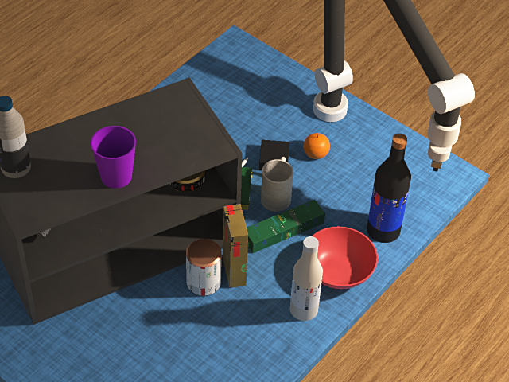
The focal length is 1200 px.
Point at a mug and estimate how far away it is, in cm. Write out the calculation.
Pixel: (277, 185)
Edge pixels: (275, 211), (278, 159)
Size in the image = sqrt((278 - 275)^2 + (211 - 159)^2) = 52 px
Real size: about 11.8 cm
Depth = focal length * real size / size in the image = 1200 * 11.8 / 52 = 272.3 cm
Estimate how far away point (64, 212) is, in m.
2.325
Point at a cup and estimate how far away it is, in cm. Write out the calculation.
Pixel: (114, 155)
Edge pixels: (113, 126), (113, 187)
Size in the image = 187 - 126 = 61 px
Real size: about 12.0 cm
Depth = focal length * real size / size in the image = 1200 * 12.0 / 61 = 236.1 cm
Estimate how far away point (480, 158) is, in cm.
403.9
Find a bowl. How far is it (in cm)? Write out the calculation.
Pixel: (345, 257)
Edge pixels: (341, 226), (353, 286)
Size in the image = sqrt((353 - 341)^2 + (286 - 226)^2) = 61 px
Real size: about 13.7 cm
Depth = focal length * real size / size in the image = 1200 * 13.7 / 61 = 269.5 cm
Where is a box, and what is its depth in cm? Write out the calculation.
Pixel: (273, 151)
Edge pixels: (260, 155), (288, 157)
Size in the image = sqrt((288 - 260)^2 + (157 - 155)^2) = 28 px
Real size: about 6.5 cm
Depth = focal length * real size / size in the image = 1200 * 6.5 / 28 = 278.6 cm
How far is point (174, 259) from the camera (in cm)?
261.4
